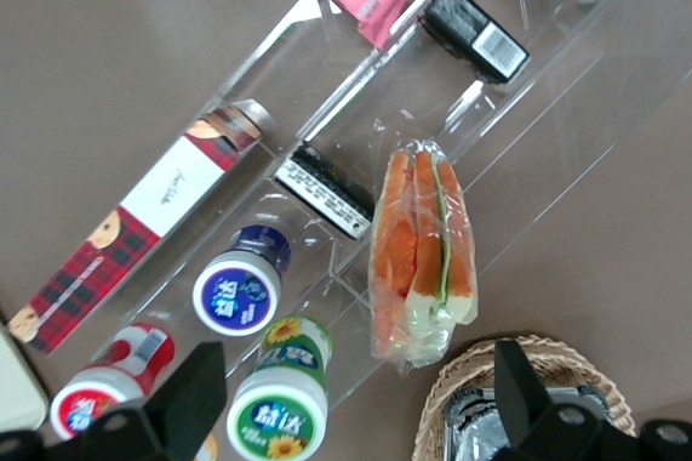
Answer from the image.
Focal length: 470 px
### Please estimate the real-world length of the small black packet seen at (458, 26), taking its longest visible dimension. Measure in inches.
Around 2.9 in, longest side.

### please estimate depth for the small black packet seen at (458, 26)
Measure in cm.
Estimated at 29.9 cm.

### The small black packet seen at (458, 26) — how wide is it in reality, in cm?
Around 3.2 cm, I'd say.

